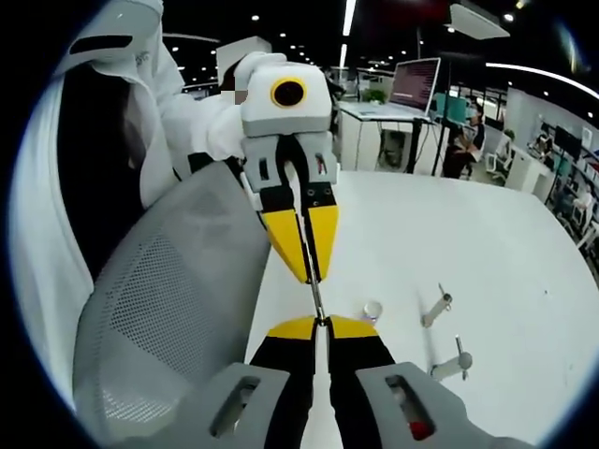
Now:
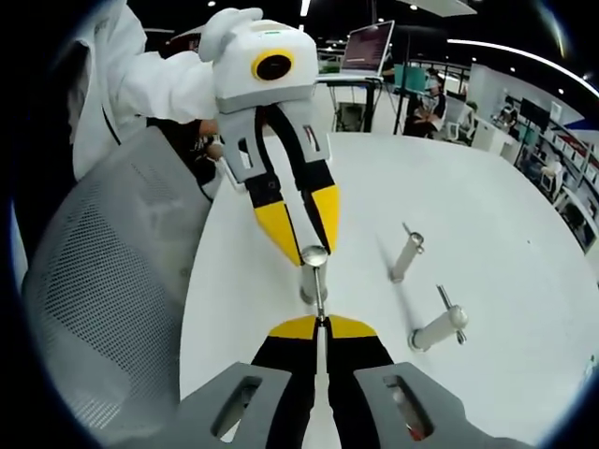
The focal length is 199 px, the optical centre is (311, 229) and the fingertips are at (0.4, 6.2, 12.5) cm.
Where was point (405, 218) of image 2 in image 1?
[437, 268]
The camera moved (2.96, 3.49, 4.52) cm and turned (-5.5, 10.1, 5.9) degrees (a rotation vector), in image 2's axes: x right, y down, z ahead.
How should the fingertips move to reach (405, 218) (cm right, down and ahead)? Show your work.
Match in image 1: (437, 268)
Lens distortion: too large to triangulate
Depth by eye: about 26.5 cm
Right of the camera: about 13.6 cm
Down from the camera: about -1.6 cm
Offset = (right, down, depth) - fingertips = (13.6, -1.6, 26.5) - (0.4, 6.2, 12.5) = (13.2, -7.8, 14.0) cm
Is that point where the fingertips would close? no
